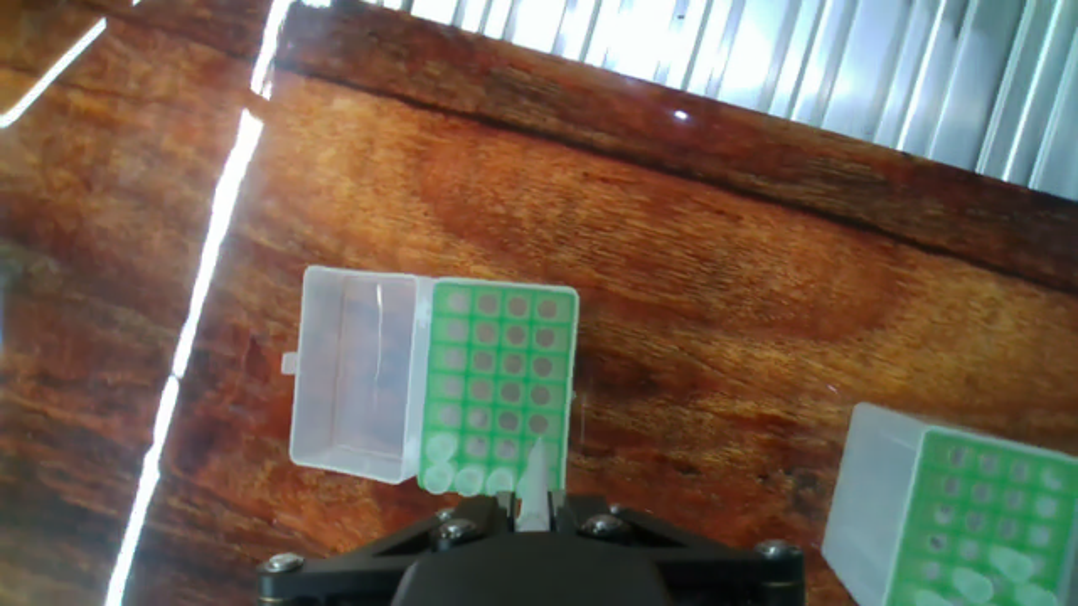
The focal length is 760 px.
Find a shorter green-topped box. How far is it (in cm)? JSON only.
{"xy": [432, 364], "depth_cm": 44.5}
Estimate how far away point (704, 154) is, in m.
0.569
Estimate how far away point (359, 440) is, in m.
0.539
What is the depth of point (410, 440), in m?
0.459
